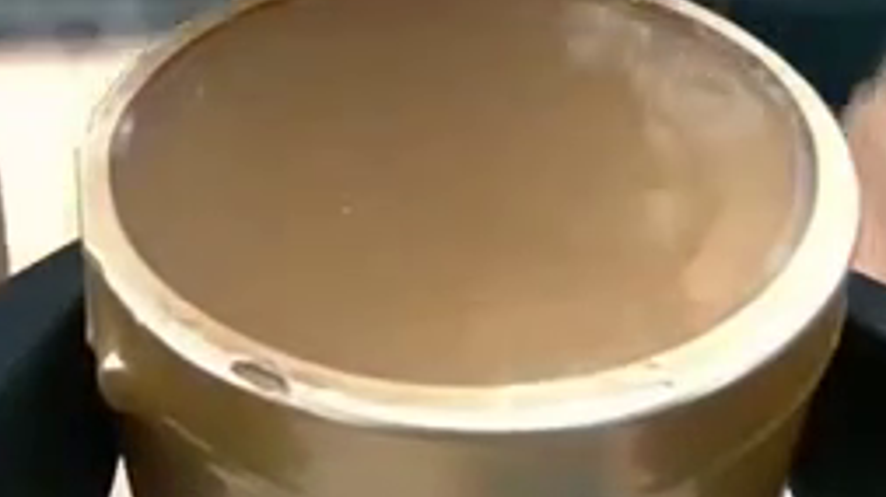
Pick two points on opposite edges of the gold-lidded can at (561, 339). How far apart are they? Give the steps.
Real size ≈ 5.1 cm
Opposite edges: (92, 339), (835, 339)
Apparent size = 835 − 92 = 743 px
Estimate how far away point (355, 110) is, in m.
0.096
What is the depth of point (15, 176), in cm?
36.9
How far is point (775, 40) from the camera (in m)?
0.132
